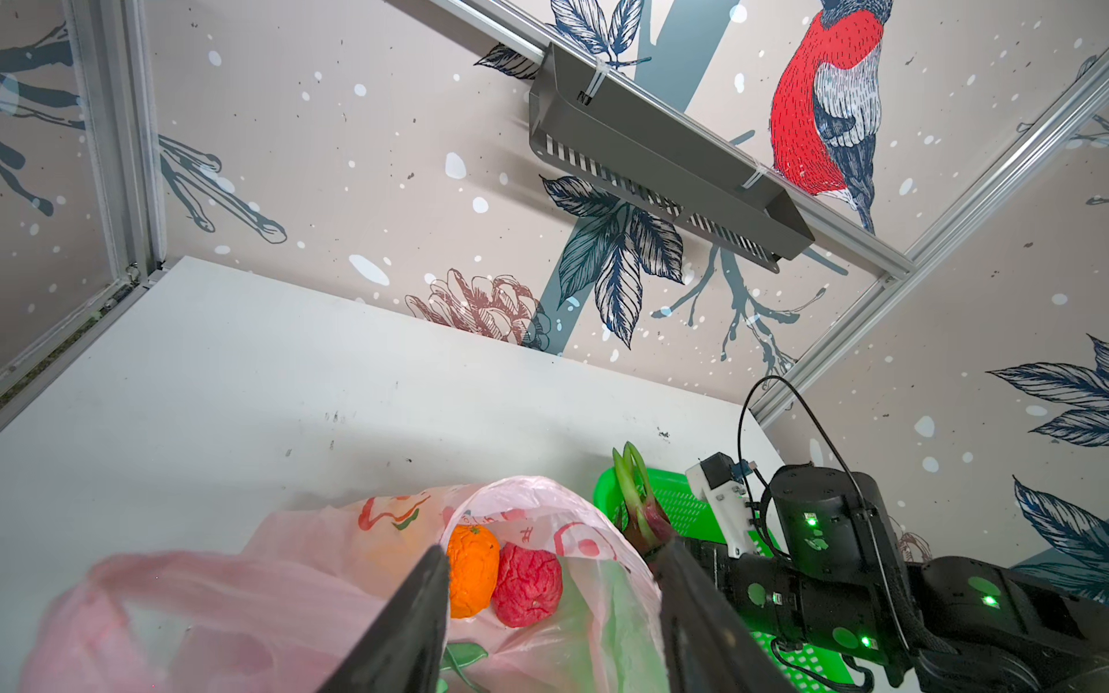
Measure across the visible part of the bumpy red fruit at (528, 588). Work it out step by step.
Real span: about 6.4 cm
Endpoints: (497, 582), (561, 595)
Apparent span = sqrt((561 - 497)^2 + (595 - 582)^2) = 65 px
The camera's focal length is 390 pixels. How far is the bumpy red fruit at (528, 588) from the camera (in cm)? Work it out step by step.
Depth = focal length * real span / apparent span = 390 * 6.4 / 65 = 38.4 cm
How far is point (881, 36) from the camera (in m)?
0.543
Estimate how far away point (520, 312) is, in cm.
71.3
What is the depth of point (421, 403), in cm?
53.1
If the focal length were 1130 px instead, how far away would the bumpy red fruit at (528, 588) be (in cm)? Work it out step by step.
Depth = focal length * real span / apparent span = 1130 * 6.4 / 65 = 111.3 cm
